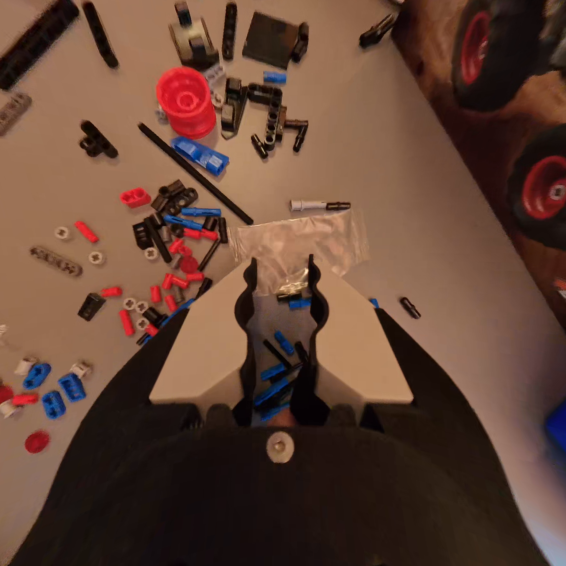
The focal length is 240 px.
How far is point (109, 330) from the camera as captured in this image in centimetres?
14.7

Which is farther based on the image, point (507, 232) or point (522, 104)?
point (507, 232)

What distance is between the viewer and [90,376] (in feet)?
0.474

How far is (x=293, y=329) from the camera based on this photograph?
0.157 meters

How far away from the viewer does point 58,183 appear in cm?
15.0

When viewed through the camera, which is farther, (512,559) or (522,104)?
(522,104)

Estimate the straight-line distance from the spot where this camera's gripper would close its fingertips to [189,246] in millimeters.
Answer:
62

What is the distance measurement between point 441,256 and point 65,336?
25.0cm

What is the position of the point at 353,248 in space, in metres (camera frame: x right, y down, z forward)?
(0.048, -0.024, 0.163)

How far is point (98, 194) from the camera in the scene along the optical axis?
0.152m

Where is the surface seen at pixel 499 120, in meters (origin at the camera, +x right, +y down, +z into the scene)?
(0.127, -0.095, 0.139)

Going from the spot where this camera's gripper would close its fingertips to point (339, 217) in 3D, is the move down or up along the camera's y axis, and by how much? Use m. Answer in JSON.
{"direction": "up", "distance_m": 0.030}

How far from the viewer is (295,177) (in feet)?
0.535

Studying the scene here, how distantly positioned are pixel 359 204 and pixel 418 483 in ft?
0.507

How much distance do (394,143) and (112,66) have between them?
0.196m

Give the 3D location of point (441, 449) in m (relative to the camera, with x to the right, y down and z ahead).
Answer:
(0.035, 0.037, 0.053)

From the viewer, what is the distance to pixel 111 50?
0.491ft

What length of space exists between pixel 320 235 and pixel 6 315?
199mm

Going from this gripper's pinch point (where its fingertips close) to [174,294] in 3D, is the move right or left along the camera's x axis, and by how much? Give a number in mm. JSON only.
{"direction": "left", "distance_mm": 70}

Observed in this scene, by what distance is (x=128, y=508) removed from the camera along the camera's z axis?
0.041m

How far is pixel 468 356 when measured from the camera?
16.4 centimetres

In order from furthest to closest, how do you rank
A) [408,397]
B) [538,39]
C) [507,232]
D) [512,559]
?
1. [507,232]
2. [538,39]
3. [408,397]
4. [512,559]

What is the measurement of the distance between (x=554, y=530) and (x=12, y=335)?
1.227 ft

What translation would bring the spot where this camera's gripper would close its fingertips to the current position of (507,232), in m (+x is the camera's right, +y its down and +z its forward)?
(0.161, -0.021, 0.018)

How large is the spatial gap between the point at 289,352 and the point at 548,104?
186 mm

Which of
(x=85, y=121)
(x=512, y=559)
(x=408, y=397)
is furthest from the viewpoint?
(x=85, y=121)
